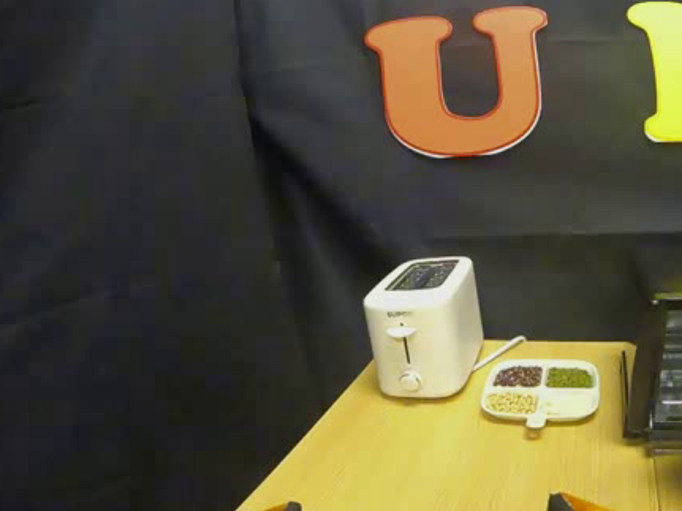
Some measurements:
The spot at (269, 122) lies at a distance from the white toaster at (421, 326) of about 505 millimetres.
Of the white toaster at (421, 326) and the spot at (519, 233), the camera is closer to the white toaster at (421, 326).
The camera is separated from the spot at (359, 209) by 872 millimetres.
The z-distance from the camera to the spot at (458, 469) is 466 millimetres.
